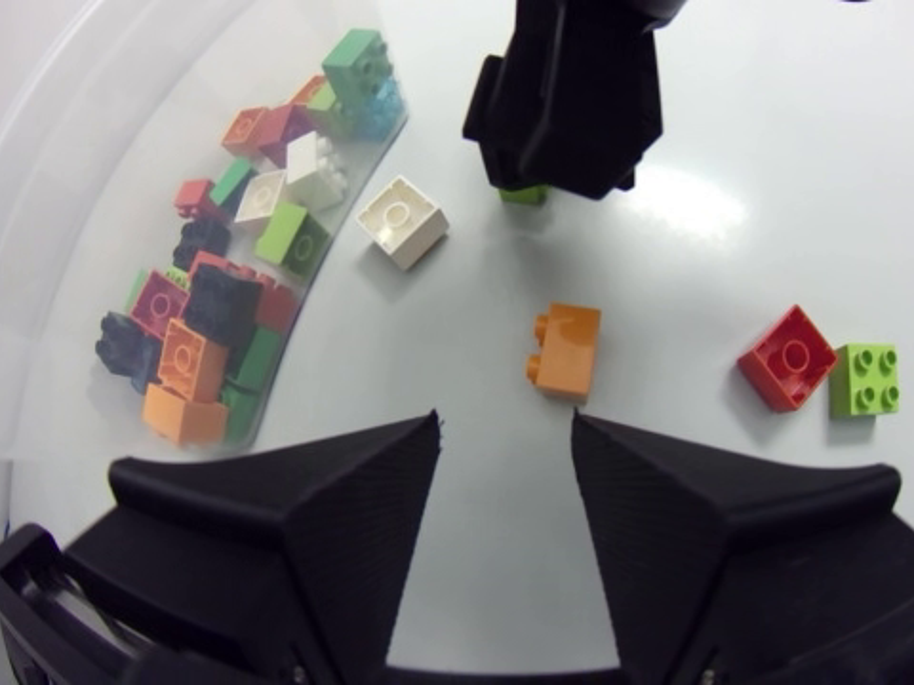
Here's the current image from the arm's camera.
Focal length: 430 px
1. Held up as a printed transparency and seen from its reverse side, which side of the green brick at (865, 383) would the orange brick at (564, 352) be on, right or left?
right
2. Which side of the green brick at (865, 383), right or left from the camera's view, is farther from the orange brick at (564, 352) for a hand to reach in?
right
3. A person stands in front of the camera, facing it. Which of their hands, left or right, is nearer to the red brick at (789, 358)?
left
